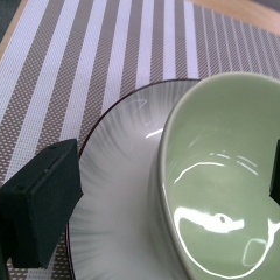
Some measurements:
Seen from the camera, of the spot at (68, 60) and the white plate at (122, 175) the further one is the spot at (68, 60).
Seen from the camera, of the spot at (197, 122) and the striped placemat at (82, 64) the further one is the striped placemat at (82, 64).
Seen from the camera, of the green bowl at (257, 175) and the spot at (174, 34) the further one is the spot at (174, 34).
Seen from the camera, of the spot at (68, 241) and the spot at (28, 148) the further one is the spot at (28, 148).
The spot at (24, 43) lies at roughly 7.2 inches from the camera.
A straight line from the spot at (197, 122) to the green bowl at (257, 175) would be 2.6 inches long.
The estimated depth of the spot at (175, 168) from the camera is 6.4 inches.
